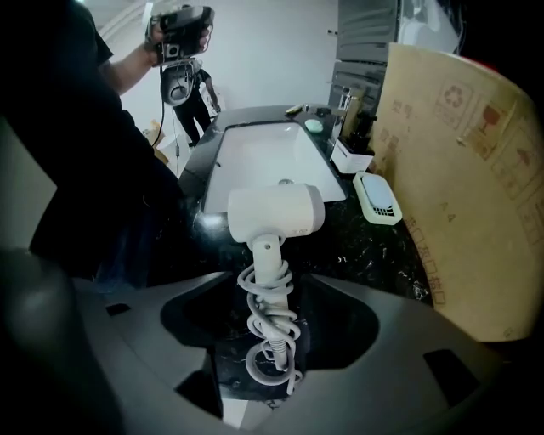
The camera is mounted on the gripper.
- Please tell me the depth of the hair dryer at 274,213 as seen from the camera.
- I'd say 0.134m.
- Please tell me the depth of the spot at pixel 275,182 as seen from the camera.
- I'd say 0.257m.
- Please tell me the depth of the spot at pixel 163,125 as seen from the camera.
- I'd say 1.282m.
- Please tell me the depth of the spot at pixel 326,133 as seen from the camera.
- I'd say 0.363m.
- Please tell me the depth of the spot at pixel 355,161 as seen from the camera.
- I'd say 0.216m.
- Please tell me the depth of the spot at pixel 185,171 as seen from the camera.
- I'd say 0.284m.
